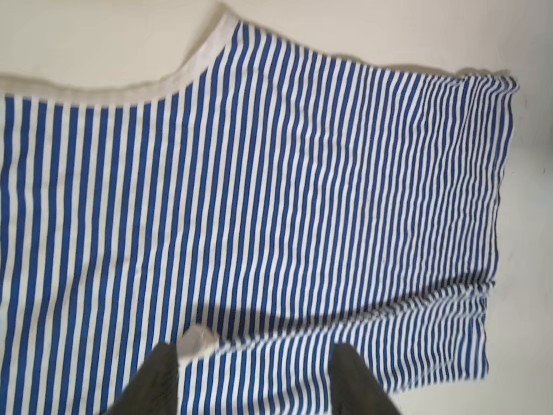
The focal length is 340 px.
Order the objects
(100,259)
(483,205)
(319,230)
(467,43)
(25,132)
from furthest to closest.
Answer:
1. (483,205)
2. (467,43)
3. (319,230)
4. (100,259)
5. (25,132)

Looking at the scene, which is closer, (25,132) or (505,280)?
(25,132)

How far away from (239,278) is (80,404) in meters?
0.146

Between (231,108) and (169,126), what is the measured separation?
2.02 inches

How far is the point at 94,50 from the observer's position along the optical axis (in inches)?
8.64

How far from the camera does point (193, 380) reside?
293 mm

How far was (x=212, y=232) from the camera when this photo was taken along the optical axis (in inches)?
10.95

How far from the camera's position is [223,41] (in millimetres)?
252

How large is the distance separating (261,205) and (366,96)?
139mm

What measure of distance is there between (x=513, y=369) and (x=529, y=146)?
0.898ft

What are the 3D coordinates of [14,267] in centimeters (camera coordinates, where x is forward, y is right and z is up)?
(22.8, -18.4, -3.9)

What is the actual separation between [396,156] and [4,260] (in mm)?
340

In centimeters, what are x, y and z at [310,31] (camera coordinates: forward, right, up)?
(28.1, 3.0, 14.4)

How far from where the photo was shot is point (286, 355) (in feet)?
1.074

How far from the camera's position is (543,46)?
1.330ft

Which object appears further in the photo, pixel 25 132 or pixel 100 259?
pixel 100 259

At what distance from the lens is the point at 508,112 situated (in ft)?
1.305

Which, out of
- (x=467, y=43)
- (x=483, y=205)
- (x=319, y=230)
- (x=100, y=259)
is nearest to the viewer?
(x=100, y=259)

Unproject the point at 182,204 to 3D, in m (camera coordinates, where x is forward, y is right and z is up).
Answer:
(0.265, -0.076, 0.003)

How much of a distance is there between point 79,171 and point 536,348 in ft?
1.948

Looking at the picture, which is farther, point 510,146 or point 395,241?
point 510,146

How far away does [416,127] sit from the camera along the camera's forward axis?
1.133 ft

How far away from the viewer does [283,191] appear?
0.298 metres
